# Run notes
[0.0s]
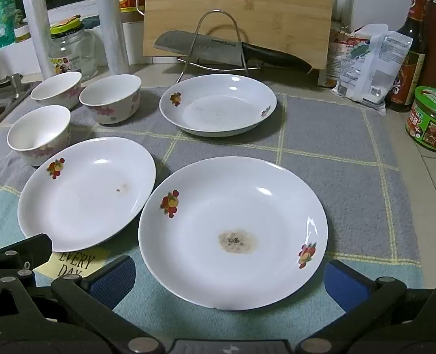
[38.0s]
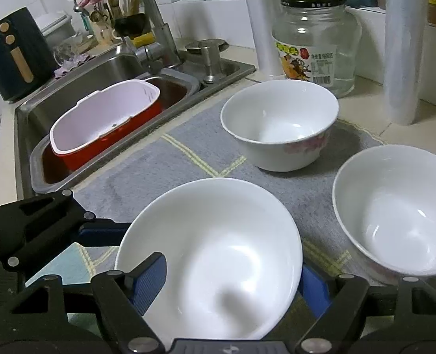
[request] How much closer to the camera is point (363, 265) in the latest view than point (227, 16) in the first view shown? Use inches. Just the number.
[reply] 11.7
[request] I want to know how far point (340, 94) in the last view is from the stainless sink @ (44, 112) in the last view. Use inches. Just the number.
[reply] 31.9
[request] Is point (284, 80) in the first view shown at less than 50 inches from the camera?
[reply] Yep
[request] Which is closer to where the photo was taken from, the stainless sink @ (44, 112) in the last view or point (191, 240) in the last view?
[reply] point (191, 240) in the last view
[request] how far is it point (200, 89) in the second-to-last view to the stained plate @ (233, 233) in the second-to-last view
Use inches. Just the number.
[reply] 11.6
